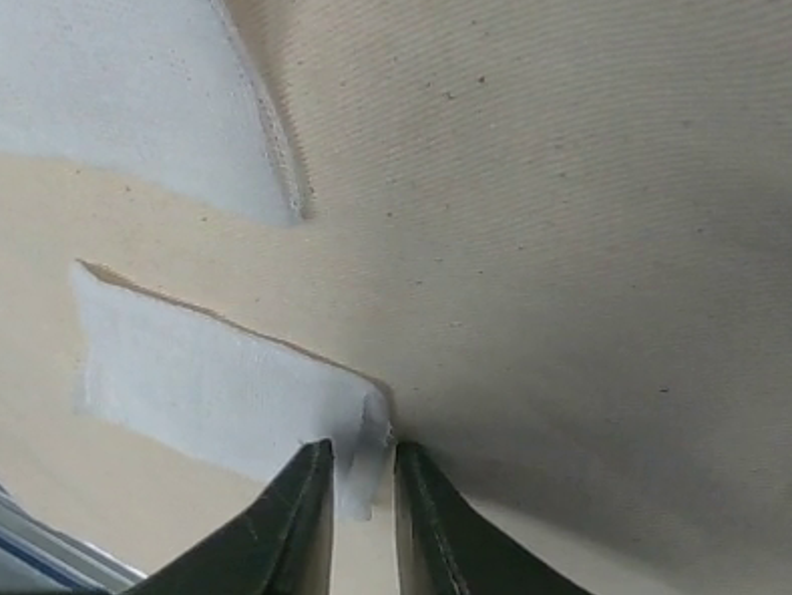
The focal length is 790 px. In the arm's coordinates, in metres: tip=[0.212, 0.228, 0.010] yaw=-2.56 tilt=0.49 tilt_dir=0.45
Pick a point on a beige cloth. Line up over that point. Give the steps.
Beige cloth: at (646, 133)
Where the gripper would land: (364, 458)
Error right in the image ~ 0.035 m
Error up in the image ~ 0.079 m
Image right, in the arm's axes = (cos(yaw), sin(yaw)) = (cos(-2.56), sin(-2.56)) = (-0.836, -0.549)
Image up, in the arm's axes = (-sin(yaw), cos(yaw)) = (0.549, -0.836)
Move = error right * image right + error up * image up = 0.035 * (-0.836, -0.549) + 0.079 * (0.549, -0.836) = (0.014, -0.085) m
New position = tip + move = (0.212, 0.228) + (0.014, -0.085) = (0.226, 0.143) m
Length of the move = sqrt(0.014**2 + (-0.085)**2) = 0.086 m
Lined up before the move (within 0.02 m)? 0.086 >= 0.02, so no
